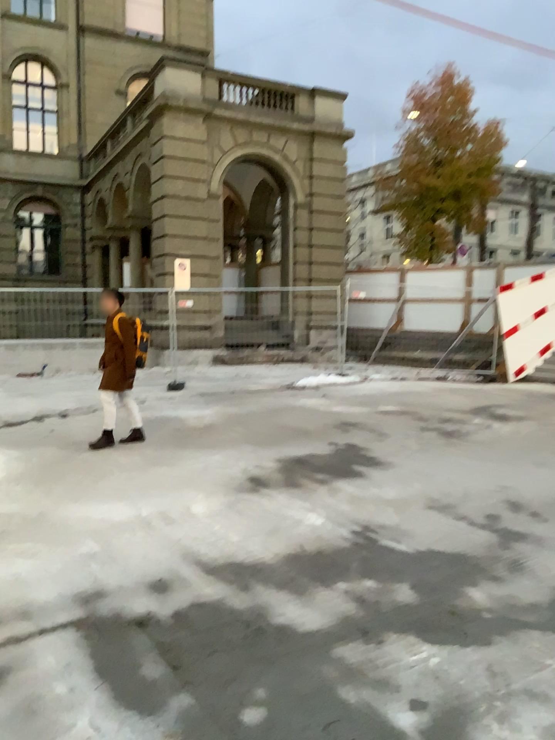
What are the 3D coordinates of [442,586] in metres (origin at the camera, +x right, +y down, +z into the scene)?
(0.88, 1.20, 3.27)

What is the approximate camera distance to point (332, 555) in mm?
3732

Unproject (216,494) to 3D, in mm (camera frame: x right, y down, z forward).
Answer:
(-481, 1070, 4965)

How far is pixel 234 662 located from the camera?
2578mm

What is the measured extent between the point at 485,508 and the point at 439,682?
221cm

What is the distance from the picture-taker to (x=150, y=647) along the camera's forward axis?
271cm

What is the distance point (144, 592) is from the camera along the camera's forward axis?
10.7ft

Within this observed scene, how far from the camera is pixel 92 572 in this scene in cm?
351

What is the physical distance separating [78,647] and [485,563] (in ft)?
7.37

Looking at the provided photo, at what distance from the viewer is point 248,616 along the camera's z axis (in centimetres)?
297

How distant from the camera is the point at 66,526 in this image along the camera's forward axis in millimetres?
4266

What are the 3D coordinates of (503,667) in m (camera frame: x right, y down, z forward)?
(0.93, 1.25, 2.51)

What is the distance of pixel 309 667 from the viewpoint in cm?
253

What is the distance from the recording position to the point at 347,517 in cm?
440
